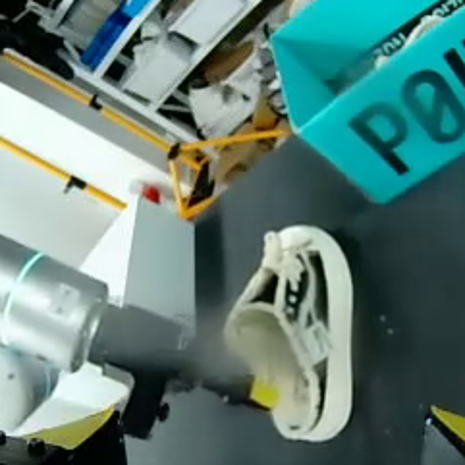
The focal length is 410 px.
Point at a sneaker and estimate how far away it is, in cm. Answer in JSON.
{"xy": [288, 323], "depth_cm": 39.0}
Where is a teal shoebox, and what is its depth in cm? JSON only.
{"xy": [386, 97], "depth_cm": 35.9}
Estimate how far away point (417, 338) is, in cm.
38.2
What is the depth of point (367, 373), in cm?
40.8
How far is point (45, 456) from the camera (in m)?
0.069
